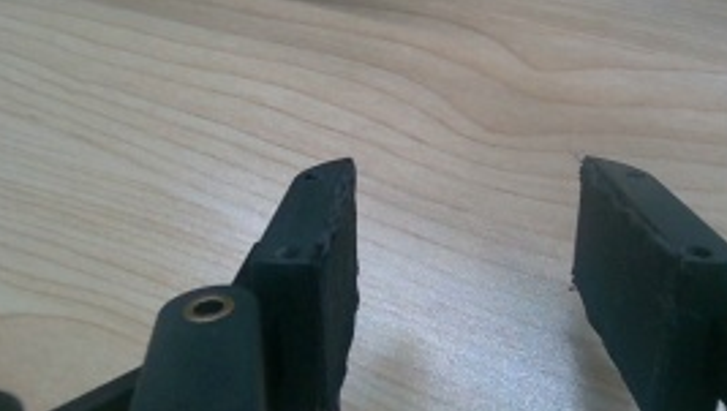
More than 400 millimetres between the camera and the surface at column 115, row 200?

no

More than 400 millimetres between the camera and the surface at column 456, row 58?

no

More than 30 millimetres between the camera and the surface at column 281, row 347?

yes

